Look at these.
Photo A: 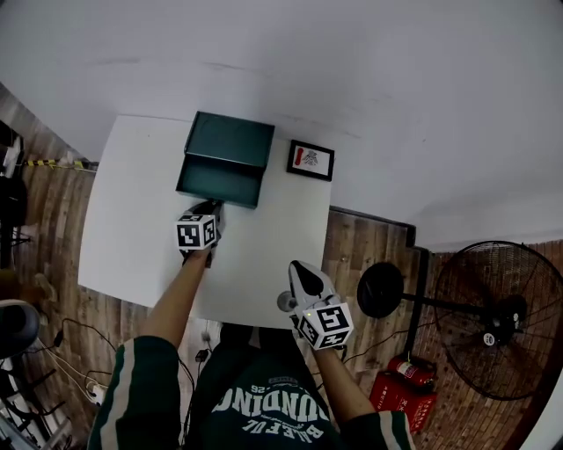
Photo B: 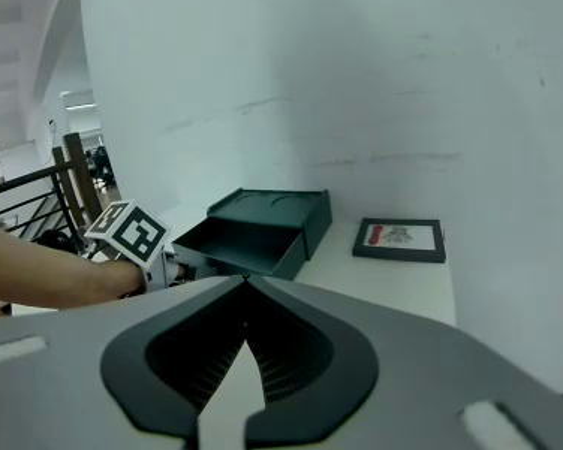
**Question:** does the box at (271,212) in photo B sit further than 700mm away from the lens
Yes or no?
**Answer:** No.

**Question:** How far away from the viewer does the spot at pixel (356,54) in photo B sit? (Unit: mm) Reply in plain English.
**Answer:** Depth: 324mm.

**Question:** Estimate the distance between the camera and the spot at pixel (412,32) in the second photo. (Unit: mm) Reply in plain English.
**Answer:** It's roughly 267mm from the lens.

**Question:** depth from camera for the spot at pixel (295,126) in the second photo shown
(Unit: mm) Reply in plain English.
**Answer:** Close to 446mm.

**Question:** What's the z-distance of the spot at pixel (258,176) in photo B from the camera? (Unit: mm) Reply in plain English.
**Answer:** About 555mm.

